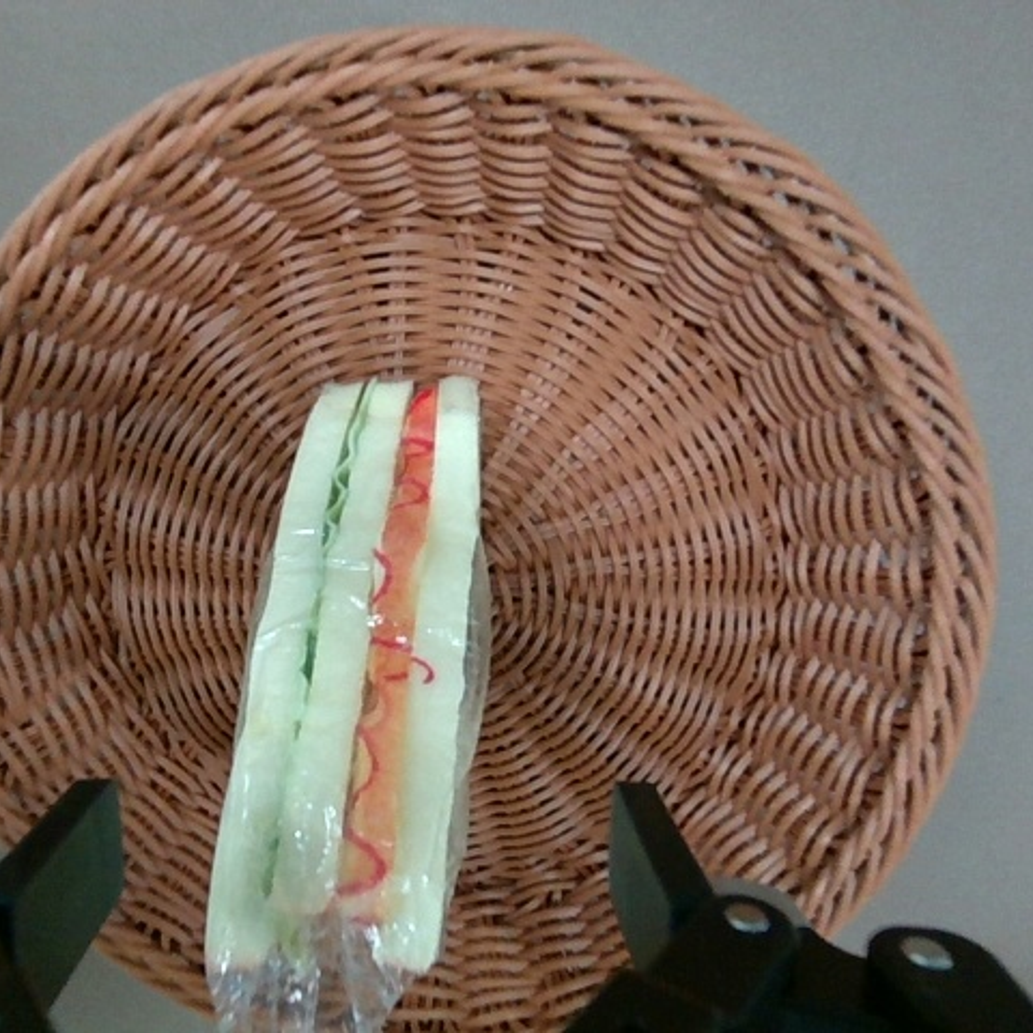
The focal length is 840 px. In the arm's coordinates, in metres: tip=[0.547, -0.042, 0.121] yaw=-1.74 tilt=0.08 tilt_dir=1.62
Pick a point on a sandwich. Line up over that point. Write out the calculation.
Sandwich: at (366, 670)
Where the gripper would land: (382, 760)
Error right in the picture: about -0.005 m
Error up in the picture: about 0.015 m
Picture right, in the arm's axes = (cos(yaw), sin(yaw)) = (cos(-1.74), sin(-1.74)) = (-0.168, -0.986)
Picture up, in the arm's axes = (-sin(yaw), cos(yaw)) = (0.986, -0.168)
Move = error right * picture right + error up * picture up = -0.005 * (-0.168, -0.986) + 0.015 * (0.986, -0.168) = (0.016, 0.002) m
Goal = tip + move = (0.547, -0.042) + (0.016, 0.002) = (0.563, -0.040) m
Distance to move = sqrt(0.016^2 + 0.002^2) = 0.016 m
Lined up before the move (within 0.02 m)? 0.016 < 0.02, so yes
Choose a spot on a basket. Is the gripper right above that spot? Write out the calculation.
Basket: at (752, 431)
Where the gripper would land: (382, 760)
Error right in the picture: about 0.101 m
Error up in the picture: about 0.063 m
Picture right, in the arm's axes = (cos(yaw), sin(yaw)) = (cos(-1.74), sin(-1.74)) = (-0.168, -0.986)
Picture up, in the arm's axes = (-sin(yaw), cos(yaw)) = (0.986, -0.168)
Move = error right * picture right + error up * picture up = 0.101 * (-0.168, -0.986) + 0.063 * (0.986, -0.168) = (0.045, -0.110) m
Goal = tip + move = (0.547, -0.042) + (0.045, -0.110) = (0.592, -0.152) m
Distance to move = sqrt(0.045^2 + (-0.110)^2) = 0.119 m
Lined up (within 0.02 m)? 0.119 >= 0.02, so no
